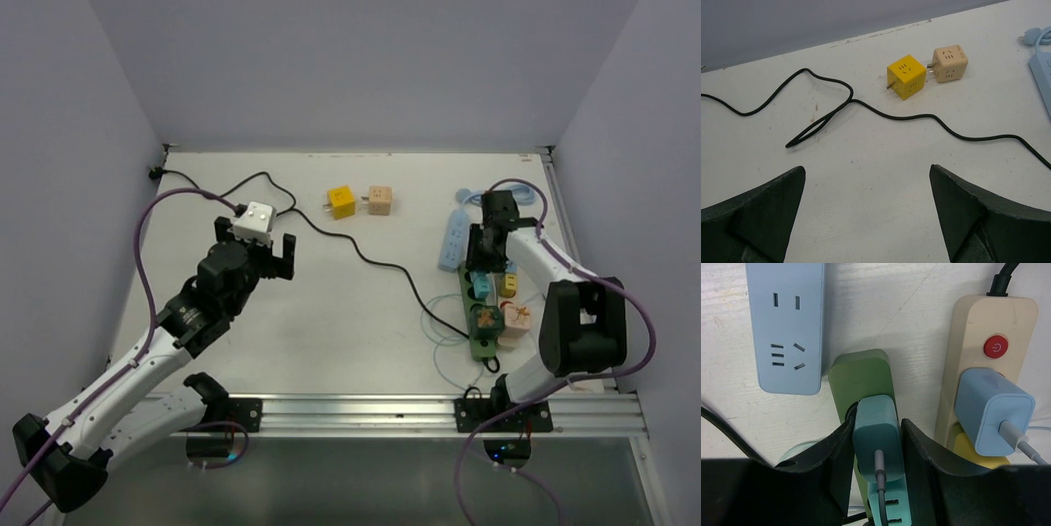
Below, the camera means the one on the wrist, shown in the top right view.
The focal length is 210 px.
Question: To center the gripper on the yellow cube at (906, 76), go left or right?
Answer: The lateral correction needed for the yellow cube at (906, 76) is to the right.

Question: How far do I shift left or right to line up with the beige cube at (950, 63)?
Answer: To line the gripper up with the beige cube at (950, 63), it needs to move 0.157 metres right.

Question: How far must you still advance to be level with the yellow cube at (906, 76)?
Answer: Along the gripper's pointing direction, the yellow cube at (906, 76) lies ahead of the fingertips by 0.285 metres.

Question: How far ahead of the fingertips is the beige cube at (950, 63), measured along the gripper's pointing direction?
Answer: The remaining forward travel before the fingers are even with the beige cube at (950, 63) is 0.316 metres.

